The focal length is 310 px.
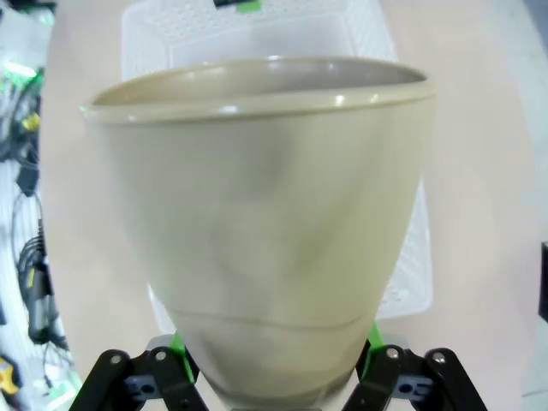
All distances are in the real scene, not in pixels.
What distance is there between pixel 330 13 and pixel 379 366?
0.319 meters

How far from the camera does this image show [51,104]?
12.59 inches

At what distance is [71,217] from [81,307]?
0.370ft

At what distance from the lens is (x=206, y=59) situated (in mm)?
290

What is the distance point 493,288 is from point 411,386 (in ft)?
0.832

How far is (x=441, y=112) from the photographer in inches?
10.31

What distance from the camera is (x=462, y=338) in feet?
0.877

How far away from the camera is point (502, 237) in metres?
0.258

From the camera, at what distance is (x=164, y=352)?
0.094 metres

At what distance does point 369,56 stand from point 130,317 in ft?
1.227

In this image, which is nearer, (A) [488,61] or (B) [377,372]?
(B) [377,372]

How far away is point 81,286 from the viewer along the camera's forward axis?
1.057ft

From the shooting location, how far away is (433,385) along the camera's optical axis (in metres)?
0.080

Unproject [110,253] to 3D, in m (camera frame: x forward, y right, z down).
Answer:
(0.313, -0.183, 0.040)

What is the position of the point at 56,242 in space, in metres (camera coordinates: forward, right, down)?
(0.325, -0.276, 0.033)

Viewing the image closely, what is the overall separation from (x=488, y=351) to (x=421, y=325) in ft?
0.325

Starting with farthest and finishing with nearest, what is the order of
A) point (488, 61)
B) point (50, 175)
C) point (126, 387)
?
point (50, 175)
point (488, 61)
point (126, 387)

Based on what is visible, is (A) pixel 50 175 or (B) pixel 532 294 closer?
(B) pixel 532 294

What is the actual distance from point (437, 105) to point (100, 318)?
439 mm

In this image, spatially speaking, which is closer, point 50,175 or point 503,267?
point 503,267

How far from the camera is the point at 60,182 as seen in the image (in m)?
0.320

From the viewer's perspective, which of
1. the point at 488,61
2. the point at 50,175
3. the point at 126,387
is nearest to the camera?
the point at 126,387

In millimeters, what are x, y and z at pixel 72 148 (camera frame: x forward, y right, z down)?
(316, -245, -83)
